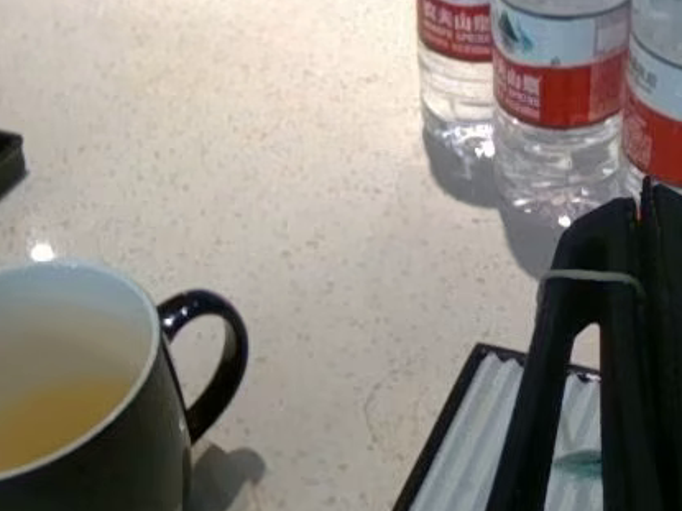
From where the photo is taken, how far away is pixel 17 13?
69.5 centimetres

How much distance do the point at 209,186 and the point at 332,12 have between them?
0.165 meters

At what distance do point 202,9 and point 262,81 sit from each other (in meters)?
0.090

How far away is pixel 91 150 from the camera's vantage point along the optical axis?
0.588m

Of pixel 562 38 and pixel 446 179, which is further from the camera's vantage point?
pixel 446 179

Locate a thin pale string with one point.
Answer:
[592,278]

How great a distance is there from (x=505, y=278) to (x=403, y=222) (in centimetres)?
6.5

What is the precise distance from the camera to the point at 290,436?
432mm

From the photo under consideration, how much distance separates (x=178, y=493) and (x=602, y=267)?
0.947 feet

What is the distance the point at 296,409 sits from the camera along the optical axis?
1.450 feet

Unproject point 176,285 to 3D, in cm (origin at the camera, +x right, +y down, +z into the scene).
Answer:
(-7.2, 1.4, 50.8)

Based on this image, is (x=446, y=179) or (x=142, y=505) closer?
(x=142, y=505)

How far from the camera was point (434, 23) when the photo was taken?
0.496 metres

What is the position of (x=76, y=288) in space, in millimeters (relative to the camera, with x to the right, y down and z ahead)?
(-86, 11, 377)

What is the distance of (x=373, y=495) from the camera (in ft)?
1.327

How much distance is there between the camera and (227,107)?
601 millimetres

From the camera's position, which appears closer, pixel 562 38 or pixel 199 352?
pixel 562 38

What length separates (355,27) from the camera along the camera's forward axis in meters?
0.648
